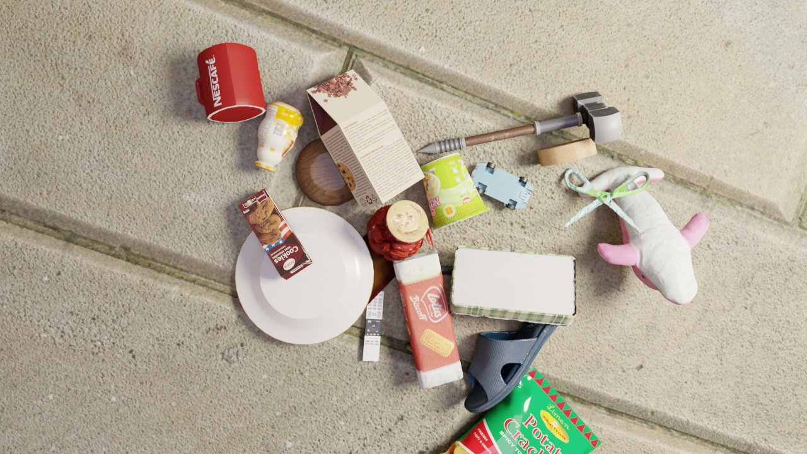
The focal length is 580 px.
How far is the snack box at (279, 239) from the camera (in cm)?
92.9
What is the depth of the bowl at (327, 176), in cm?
95.8
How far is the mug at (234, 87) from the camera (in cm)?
89.8
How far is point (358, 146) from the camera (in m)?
0.888
